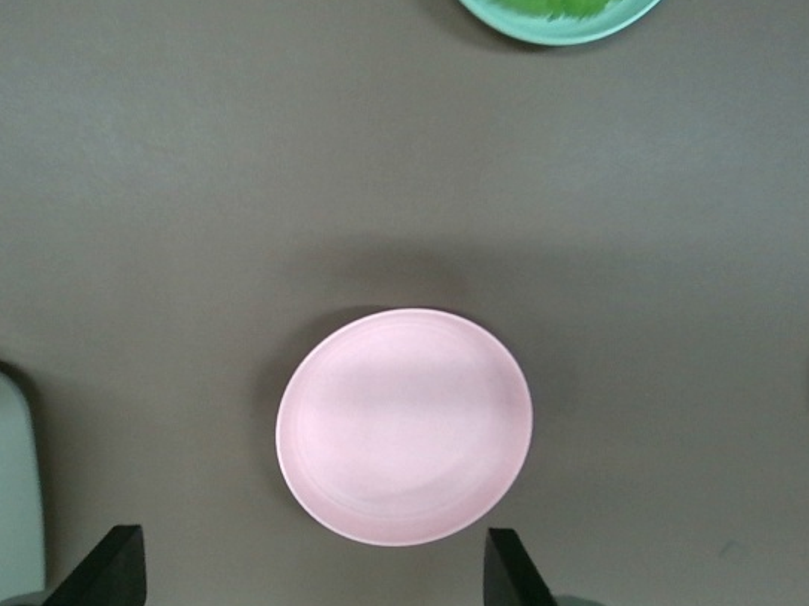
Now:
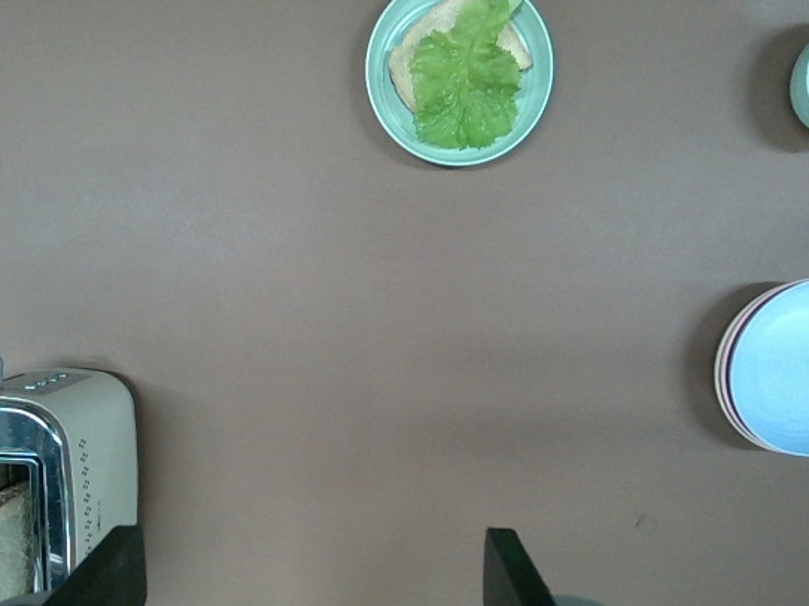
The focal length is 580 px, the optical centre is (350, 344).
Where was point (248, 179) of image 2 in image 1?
[207, 49]
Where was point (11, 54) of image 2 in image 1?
out of view
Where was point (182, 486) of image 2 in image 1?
[112, 521]
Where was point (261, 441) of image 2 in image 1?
[229, 459]
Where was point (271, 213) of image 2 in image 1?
[247, 110]
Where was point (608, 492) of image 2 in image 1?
[694, 516]
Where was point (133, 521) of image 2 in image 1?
[38, 580]
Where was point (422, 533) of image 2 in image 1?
[451, 574]
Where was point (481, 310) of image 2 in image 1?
[558, 274]
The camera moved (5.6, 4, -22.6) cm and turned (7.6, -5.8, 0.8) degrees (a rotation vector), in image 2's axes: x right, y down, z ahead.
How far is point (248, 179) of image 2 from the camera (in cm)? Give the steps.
Match in image 1: (207, 49)
Lens distortion: small
Without the rotation = (207, 49) rotated by (-7.6, 5.8, -0.8) degrees = (271, 146)
Disparity in y = 146 − 179 = -33 px
Pixels from centre = 146 − 344 = -198 px
Depth = (focal length × move down − pixels from centre × move ahead) / disparity = (580 × 4 − (-198) × (-22.6)) / (-33) = (2320 − 4474.8) / (-33) = -2154.8 / (-33) = 65.3 cm
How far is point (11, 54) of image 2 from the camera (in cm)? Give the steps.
Match in image 1: out of view, so can't triangulate
Depth by eye ≈ 62.5 cm
